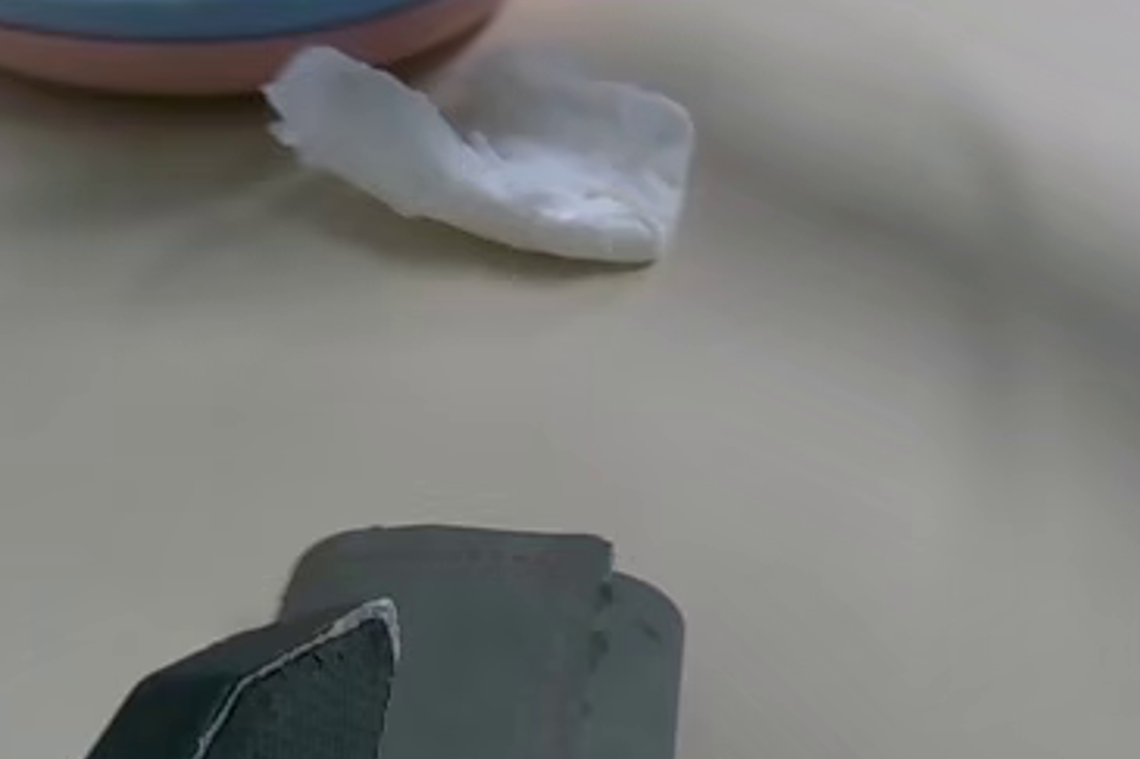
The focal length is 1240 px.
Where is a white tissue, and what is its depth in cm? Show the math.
Location: (548, 157)
Edge pixels: (280, 76), (682, 194)
Apparent span = √((682 − 280)² + (194 − 76)²) = 419 px
Actual span ≈ 9.4 cm
Distance from the camera = focal length × actual span / apparent span = 1240 × 9.4 / 419 = 27.8 cm
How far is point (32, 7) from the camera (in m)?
0.273
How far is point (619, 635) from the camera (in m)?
0.195
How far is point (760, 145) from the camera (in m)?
0.323
